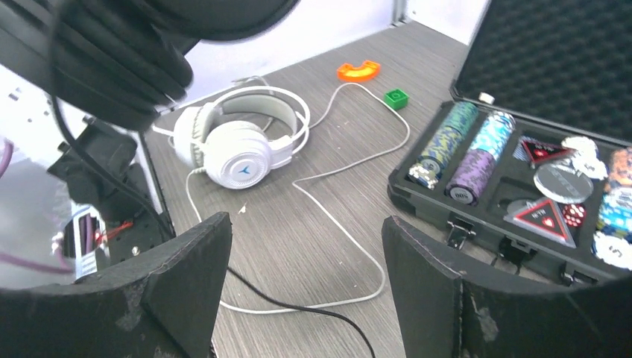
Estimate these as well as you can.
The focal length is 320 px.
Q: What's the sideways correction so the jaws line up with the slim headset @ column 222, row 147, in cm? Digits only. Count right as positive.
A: -12
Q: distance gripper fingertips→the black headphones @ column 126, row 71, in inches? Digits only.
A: 4
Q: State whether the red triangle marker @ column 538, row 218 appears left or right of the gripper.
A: right
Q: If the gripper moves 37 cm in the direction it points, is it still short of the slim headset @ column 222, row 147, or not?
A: nope
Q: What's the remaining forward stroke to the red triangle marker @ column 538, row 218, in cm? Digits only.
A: 12
